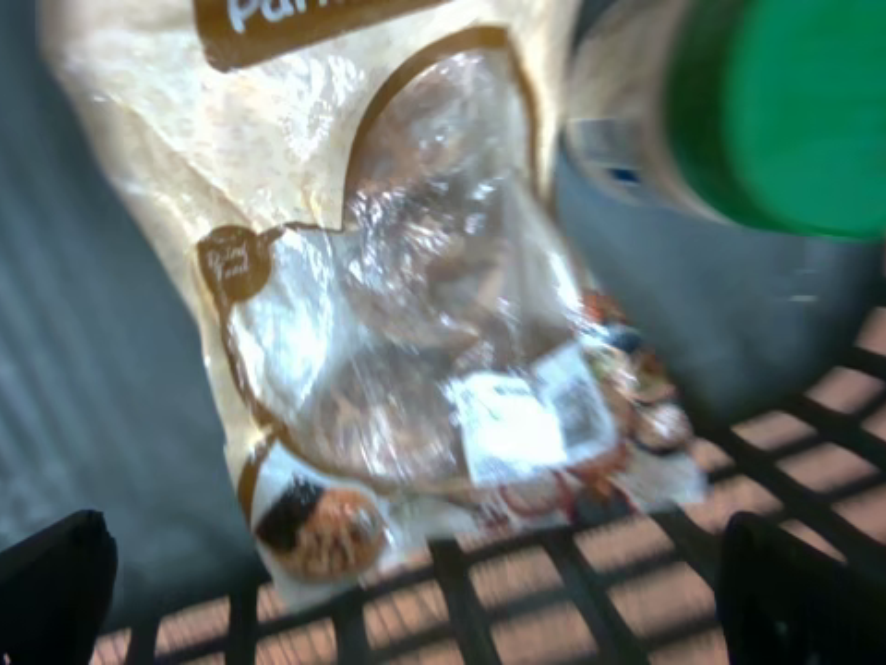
Prompt: can u tell if the white label located at (514,446) is left or right of gripper
Reply in plain English.
Response: In the photo, the white label located at (514,446) is found to the right of the gripper.

Prompt: How far forward until the jaws are level with the white label located at (514,446)? Reply in plain English.
Response: Along the gripper's pointing direction, the white label located at (514,446) lies ahead of the fingertips by 82 mm.

